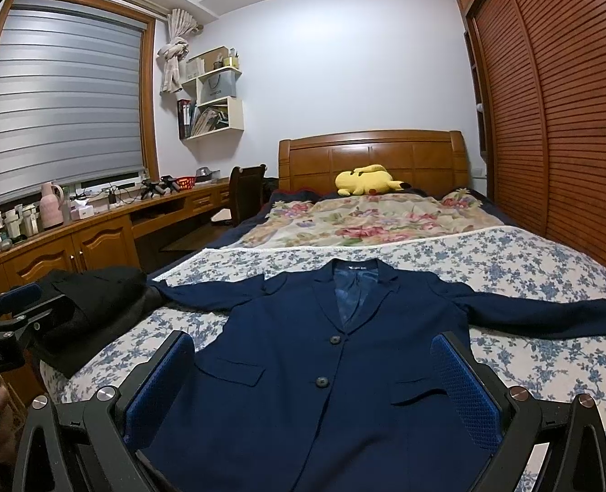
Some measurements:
Question: depth from camera for the point at (384, 217)
Answer in cm.
Answer: 146

Question: From the camera's point of view, which is nearer: the point at (485, 359) or the point at (239, 250)?
Answer: point at (485, 359)

Question: Give me the depth of the point at (373, 118). Answer in cm.
Answer: 196

Question: The point at (79, 156) is less than 300 centimetres from camera, true? (yes/no)
Answer: yes

Question: Compute the depth of the point at (521, 350) in camera coordinates. Answer in cm.
Answer: 34

Question: The point at (98, 144) is how far from the camera in cm?
Answer: 145

